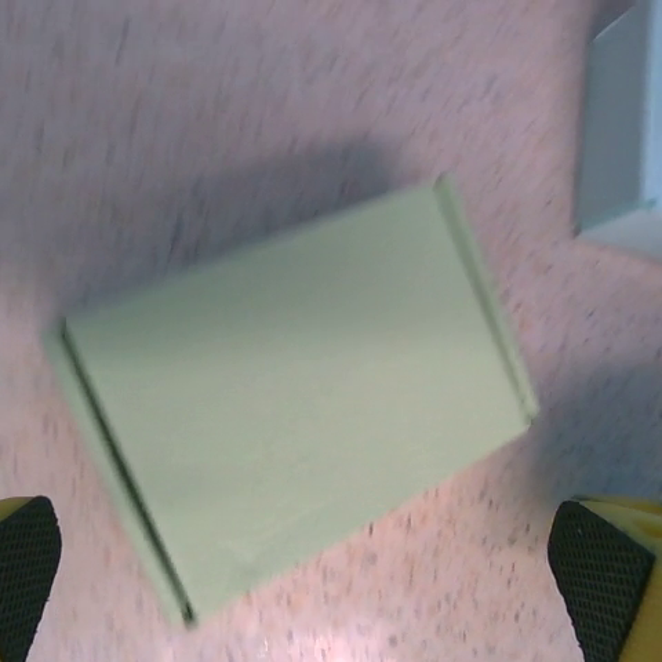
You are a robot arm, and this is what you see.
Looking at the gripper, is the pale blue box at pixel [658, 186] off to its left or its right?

right

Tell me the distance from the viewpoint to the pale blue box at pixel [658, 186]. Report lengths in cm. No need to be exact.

around 23 cm

